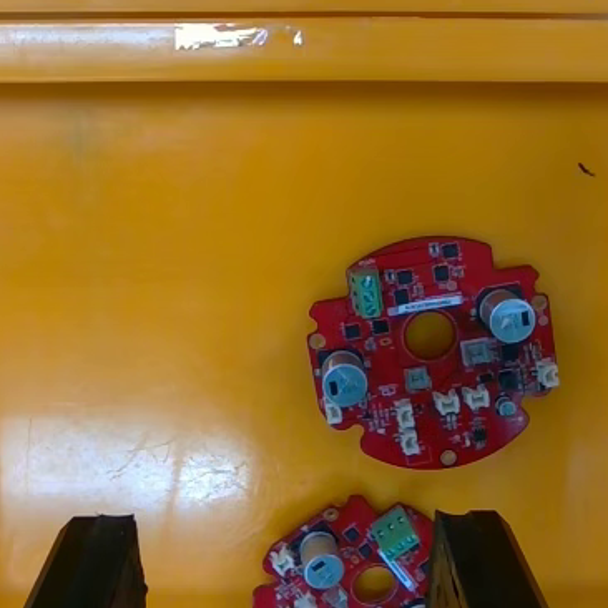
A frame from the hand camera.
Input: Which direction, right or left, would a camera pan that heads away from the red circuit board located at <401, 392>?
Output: left
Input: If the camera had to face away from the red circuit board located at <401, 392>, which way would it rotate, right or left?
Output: left
